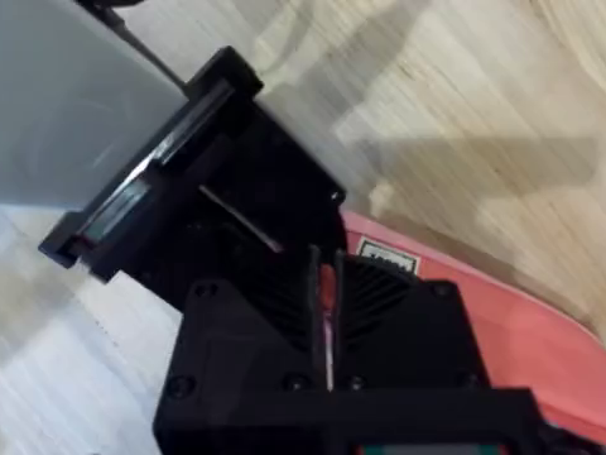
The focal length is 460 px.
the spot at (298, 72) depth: 12.1 in.
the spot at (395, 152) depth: 11.9 in.
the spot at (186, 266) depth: 7.5 in.
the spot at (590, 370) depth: 9.4 in.
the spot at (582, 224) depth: 11.4 in.
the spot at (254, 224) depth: 7.7 in.
